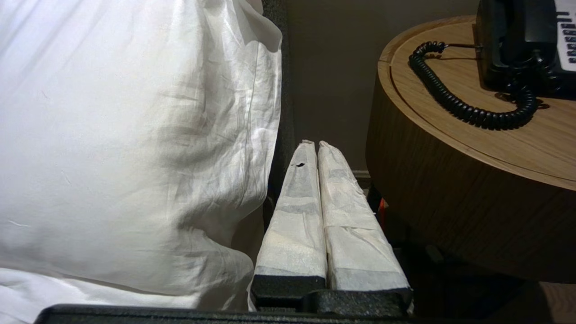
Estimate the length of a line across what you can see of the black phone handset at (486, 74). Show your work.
Real size ≈ 14.9 cm
Opposite edges: (442, 106), (556, 24)
Apparent size = √((556 - 442)² + (106 - 24)²) = 140 px
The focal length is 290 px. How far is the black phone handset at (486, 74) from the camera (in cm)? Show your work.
Distance = focal length × real size / apparent size = 290 × 14.9 / 140 = 30.9 cm
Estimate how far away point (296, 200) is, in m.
0.10
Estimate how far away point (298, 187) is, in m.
0.10
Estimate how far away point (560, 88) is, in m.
0.34
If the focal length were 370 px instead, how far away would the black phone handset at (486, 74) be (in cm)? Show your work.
Distance = focal length × real size / apparent size = 370 × 14.9 / 140 = 39.4 cm
